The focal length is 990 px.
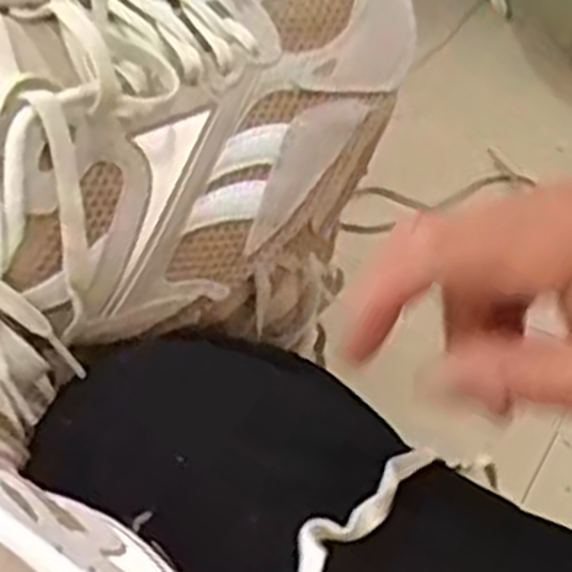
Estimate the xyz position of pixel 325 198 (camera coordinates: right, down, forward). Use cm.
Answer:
(1.8, -3.8, 43.8)

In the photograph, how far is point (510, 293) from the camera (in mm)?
272

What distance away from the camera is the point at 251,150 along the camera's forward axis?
394 millimetres

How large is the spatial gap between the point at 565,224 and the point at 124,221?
0.170 meters

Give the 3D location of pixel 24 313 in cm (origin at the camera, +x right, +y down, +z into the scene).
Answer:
(-9.0, 1.1, 36.1)

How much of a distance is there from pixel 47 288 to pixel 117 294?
2.6 cm

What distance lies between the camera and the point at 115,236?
37.3cm

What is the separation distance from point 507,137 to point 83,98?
83.8 cm

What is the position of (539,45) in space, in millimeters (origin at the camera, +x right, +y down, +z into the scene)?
(311, -294, 1204)

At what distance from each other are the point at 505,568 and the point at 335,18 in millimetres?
234

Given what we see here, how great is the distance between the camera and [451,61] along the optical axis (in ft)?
3.667

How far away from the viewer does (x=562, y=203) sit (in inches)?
10.97

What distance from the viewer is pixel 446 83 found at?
1130mm

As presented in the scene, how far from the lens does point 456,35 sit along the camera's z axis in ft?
3.639

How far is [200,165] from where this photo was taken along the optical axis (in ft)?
1.274

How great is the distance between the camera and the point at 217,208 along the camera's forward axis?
394mm
